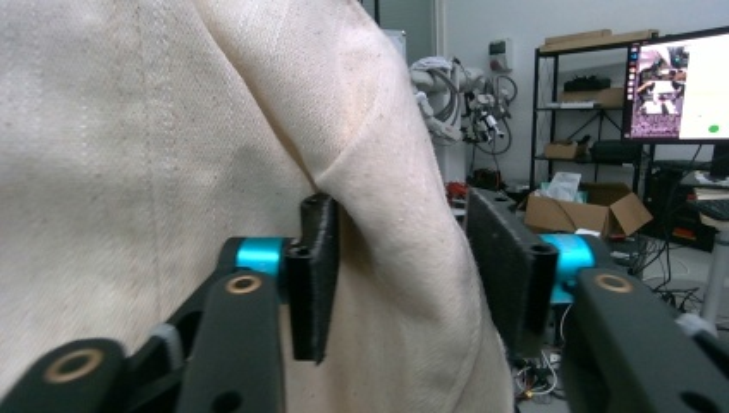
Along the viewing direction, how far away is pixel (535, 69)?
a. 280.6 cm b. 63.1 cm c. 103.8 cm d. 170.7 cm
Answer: a.
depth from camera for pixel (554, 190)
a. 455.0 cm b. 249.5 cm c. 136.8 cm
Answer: b.
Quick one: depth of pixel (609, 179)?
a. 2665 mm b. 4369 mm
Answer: a.
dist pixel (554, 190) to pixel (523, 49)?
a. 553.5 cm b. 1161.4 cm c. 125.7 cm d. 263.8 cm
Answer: c.
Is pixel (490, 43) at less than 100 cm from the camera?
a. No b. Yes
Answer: a.
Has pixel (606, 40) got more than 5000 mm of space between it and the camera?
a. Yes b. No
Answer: b.
